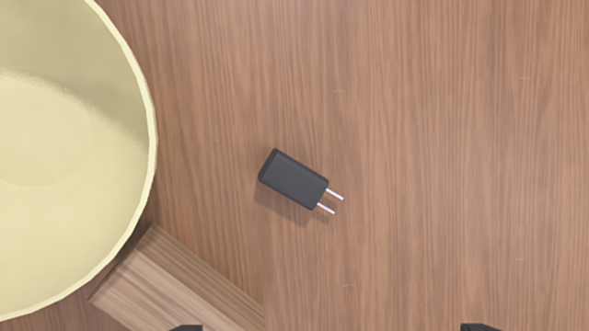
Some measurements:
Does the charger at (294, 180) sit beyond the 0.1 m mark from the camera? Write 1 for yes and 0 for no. 1
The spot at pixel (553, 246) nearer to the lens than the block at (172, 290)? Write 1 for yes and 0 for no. 0
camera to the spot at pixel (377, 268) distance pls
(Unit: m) The camera is 0.303 m from the spot at pixel (377, 268).
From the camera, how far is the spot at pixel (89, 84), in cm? That's 24.1 cm.
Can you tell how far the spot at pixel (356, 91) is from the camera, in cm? Somewhere near 27.8 cm.
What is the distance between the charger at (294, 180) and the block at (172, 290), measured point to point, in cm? I get 10.7 cm.
